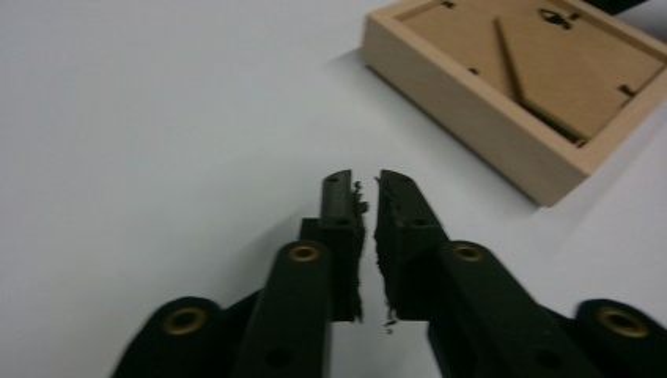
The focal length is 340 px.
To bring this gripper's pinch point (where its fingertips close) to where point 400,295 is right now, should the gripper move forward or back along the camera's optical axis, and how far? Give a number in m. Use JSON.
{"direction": "back", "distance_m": 0.036}

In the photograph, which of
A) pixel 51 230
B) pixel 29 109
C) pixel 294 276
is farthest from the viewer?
pixel 29 109

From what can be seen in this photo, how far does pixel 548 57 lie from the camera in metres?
0.174

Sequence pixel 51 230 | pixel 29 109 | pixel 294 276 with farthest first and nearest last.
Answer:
pixel 29 109 > pixel 51 230 > pixel 294 276

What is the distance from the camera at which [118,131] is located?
0.493 feet

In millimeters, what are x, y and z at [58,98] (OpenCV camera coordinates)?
(-128, -42, 158)

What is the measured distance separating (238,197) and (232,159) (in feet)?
0.064

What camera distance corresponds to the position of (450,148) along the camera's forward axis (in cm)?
16.2

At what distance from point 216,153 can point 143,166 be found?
29 mm

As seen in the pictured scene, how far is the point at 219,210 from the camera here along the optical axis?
13.4 cm

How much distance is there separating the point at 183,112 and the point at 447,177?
125 millimetres

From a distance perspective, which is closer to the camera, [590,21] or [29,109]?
[29,109]

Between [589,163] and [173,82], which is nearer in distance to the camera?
[589,163]

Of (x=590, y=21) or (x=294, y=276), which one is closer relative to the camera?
(x=294, y=276)

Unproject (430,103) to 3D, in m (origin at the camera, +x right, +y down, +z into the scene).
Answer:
(0.047, -0.042, 0.166)

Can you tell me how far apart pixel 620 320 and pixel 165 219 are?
0.438 feet

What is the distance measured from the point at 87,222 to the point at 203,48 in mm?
110

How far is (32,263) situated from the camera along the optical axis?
0.382 feet

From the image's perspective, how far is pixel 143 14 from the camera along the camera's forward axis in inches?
7.80

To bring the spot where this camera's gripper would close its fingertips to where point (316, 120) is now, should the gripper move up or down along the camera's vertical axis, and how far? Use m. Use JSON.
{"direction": "up", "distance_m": 0.035}

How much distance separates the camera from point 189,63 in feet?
0.586

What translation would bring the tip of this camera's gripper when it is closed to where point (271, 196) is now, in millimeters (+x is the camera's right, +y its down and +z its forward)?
(-35, 1, 28)

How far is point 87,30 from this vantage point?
0.610 feet

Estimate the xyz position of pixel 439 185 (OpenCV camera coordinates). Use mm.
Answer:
(46, -2, 149)

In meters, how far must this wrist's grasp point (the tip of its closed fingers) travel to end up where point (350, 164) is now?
0.042

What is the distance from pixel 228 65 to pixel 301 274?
0.152 metres

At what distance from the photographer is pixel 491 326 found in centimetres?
5.1
